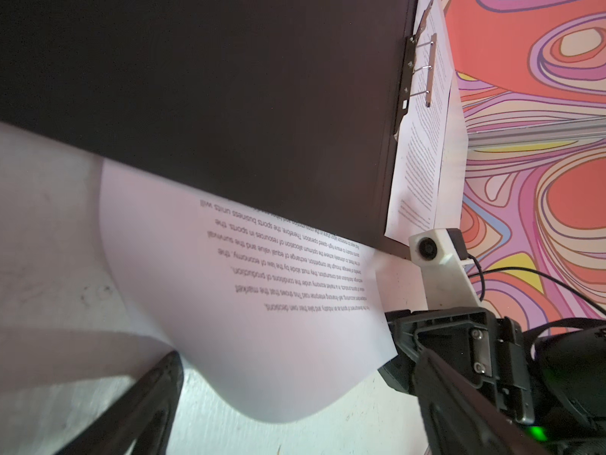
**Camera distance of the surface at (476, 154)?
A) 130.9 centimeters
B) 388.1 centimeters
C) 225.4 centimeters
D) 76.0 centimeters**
D

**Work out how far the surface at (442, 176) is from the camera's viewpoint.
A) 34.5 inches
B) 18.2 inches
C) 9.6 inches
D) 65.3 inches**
B

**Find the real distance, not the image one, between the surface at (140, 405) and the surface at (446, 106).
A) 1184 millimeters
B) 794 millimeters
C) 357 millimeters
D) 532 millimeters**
D

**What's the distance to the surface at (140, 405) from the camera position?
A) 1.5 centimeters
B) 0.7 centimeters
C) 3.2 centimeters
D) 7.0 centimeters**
D

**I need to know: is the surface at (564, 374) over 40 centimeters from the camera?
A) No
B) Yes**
A

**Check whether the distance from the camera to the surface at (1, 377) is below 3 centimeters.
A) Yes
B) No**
B

